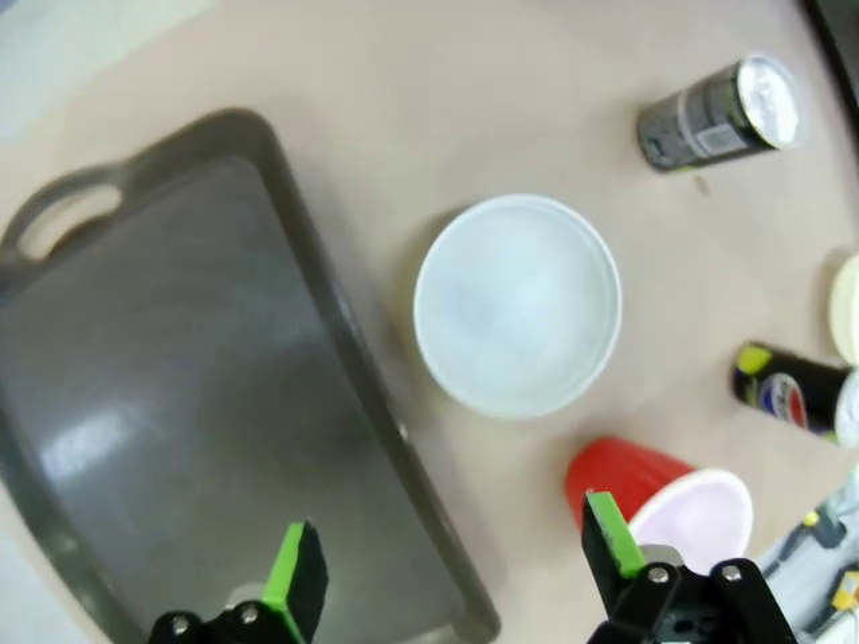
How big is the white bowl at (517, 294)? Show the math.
Physical size: about 13.6 cm
Edge pixels: (517, 195), (517, 417)
Size in pixels = 417 - 195 = 222 px
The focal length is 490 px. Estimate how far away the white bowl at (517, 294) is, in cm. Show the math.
Depth = focal length * physical size / size in pixels = 490 * 13.6 / 222 = 30.0 cm
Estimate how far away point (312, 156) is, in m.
0.26
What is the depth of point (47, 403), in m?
0.24
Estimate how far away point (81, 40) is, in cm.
20.7
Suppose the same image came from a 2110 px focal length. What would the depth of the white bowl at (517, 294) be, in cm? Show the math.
Depth = focal length * physical size / size in pixels = 2110 * 13.6 / 222 = 129.3 cm
